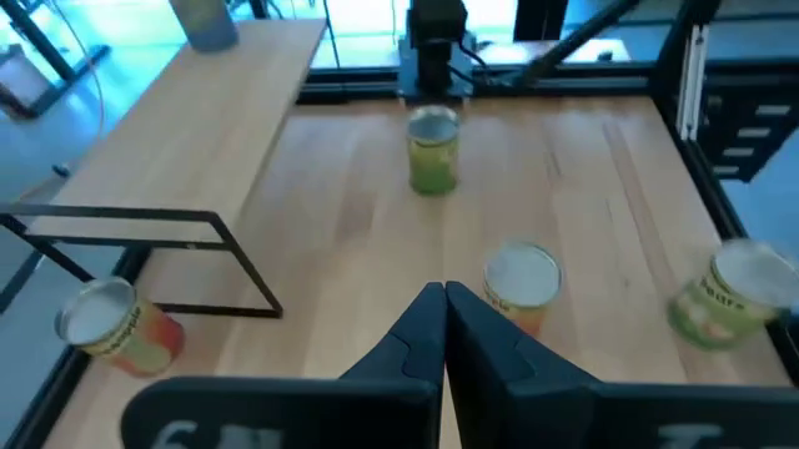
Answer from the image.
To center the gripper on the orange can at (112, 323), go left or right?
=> Left, no doubt.
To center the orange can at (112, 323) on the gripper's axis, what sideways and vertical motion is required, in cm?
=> You'd move 27.2cm to the left and 14.8cm down.
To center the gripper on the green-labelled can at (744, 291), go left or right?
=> Right, no doubt.
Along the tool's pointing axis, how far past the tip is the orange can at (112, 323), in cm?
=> 21.2cm or so.
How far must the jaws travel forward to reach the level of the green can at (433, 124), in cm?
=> The green can at (433, 124) is 42.6cm ahead.
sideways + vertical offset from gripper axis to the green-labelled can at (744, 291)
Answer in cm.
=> It's 27.2cm to the right and 10.7cm down.
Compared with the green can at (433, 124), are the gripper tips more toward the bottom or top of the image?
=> The gripper tips are nearer the bottom of the image than the green can at (433, 124).
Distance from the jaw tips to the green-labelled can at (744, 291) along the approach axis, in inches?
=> That'd be 7.8in.
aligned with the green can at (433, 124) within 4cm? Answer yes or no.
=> Yes.
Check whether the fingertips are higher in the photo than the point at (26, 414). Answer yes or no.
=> Yes.
